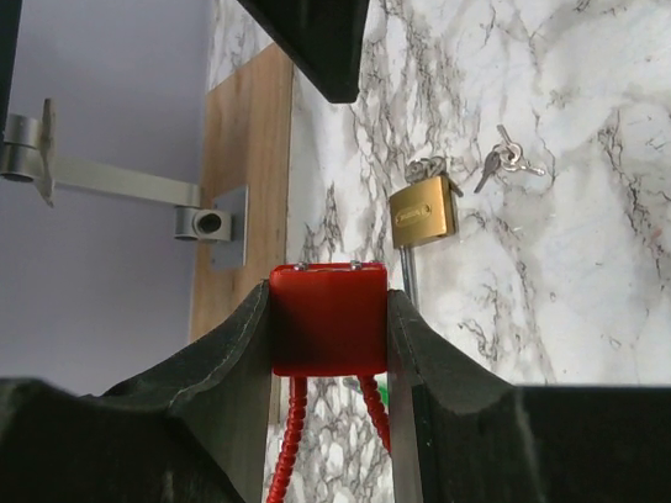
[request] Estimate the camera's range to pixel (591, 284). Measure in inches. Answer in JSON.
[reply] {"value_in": 10.9}
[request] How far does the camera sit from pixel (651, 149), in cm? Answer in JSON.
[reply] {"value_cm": 25.6}
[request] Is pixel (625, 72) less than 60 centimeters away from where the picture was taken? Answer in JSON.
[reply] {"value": true}
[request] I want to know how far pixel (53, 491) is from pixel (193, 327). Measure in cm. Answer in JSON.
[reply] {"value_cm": 67.4}
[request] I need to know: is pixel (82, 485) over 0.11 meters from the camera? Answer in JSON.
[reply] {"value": false}
